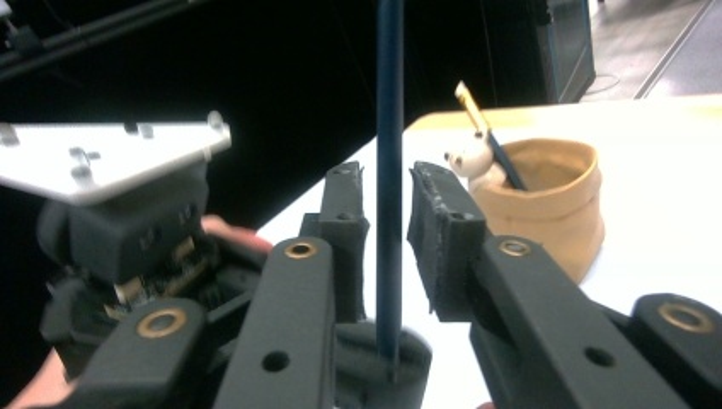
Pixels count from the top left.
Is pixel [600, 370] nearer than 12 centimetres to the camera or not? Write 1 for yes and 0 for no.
1
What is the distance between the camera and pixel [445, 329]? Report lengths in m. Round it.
0.25 metres
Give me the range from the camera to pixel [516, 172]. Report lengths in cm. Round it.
25 centimetres
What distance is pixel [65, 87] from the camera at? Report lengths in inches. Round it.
31 inches
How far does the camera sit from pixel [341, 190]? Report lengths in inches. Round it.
4 inches
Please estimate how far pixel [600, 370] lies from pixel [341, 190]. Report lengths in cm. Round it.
6 centimetres
